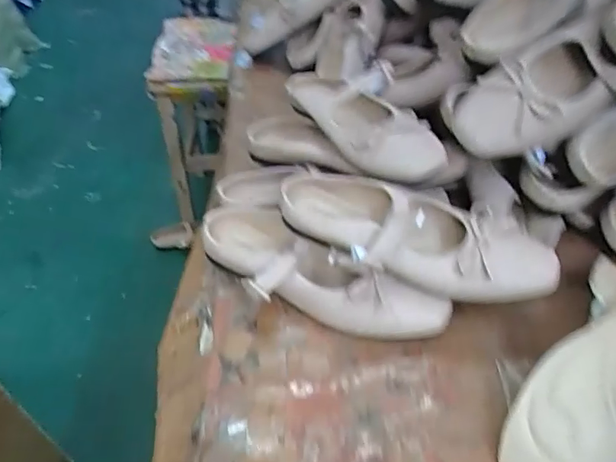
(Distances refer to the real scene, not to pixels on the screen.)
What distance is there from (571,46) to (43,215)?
163.5 centimetres

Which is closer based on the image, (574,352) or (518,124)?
(574,352)

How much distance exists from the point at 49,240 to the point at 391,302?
1455 mm

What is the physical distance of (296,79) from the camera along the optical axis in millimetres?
609

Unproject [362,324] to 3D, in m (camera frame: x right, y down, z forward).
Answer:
(0.047, 0.081, 0.418)

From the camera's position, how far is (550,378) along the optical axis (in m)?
0.357

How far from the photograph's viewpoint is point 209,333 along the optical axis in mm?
444

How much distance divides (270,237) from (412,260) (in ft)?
0.517

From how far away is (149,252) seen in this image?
1.464m

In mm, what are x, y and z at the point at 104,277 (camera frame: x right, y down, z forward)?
(-616, 139, 1451)

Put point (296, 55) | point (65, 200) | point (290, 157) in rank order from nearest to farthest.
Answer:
point (290, 157) < point (296, 55) < point (65, 200)

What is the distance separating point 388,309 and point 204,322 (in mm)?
174

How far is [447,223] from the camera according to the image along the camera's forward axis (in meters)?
0.456

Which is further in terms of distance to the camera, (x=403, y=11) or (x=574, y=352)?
(x=403, y=11)

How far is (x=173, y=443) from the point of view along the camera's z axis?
0.390m

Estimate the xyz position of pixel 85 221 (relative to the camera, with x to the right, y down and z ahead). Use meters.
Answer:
(-0.759, -0.032, 1.637)

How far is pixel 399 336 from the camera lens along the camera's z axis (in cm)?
42.2

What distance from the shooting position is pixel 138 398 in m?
1.167

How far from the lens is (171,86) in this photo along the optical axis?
1.205 metres

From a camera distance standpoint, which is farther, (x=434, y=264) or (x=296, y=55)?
(x=296, y=55)

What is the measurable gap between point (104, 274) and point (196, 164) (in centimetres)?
44.2

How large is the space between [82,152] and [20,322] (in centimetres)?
75.6

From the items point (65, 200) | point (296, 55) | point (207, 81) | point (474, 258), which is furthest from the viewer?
point (65, 200)
